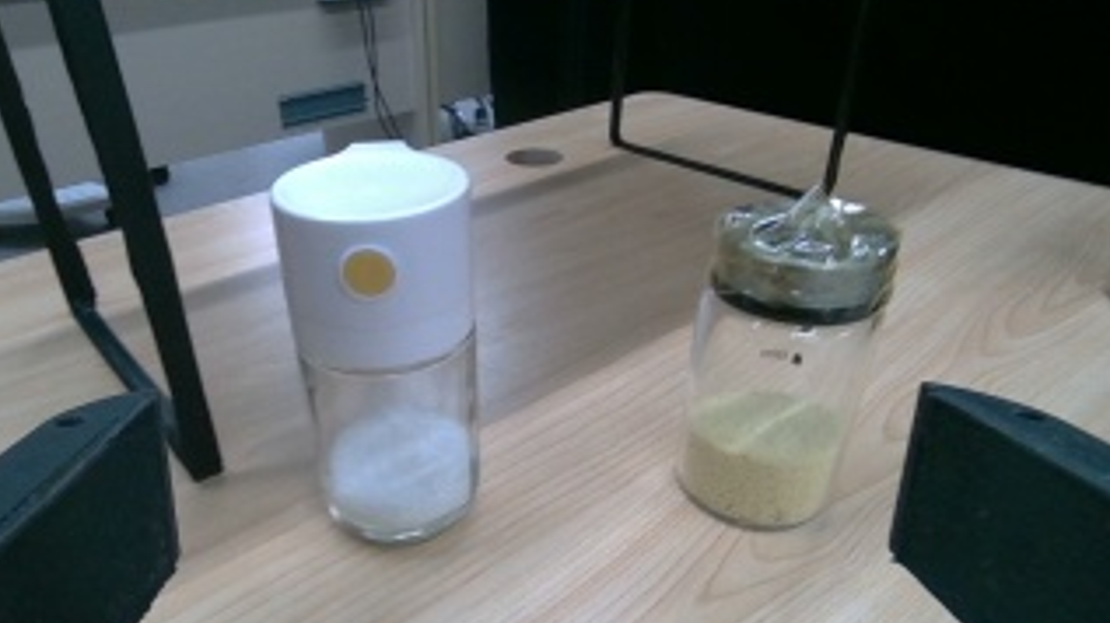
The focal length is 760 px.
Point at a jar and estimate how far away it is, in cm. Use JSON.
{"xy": [793, 299], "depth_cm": 24.3}
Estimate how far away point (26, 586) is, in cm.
6.5
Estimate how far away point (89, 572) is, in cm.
7.4
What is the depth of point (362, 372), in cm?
25.4
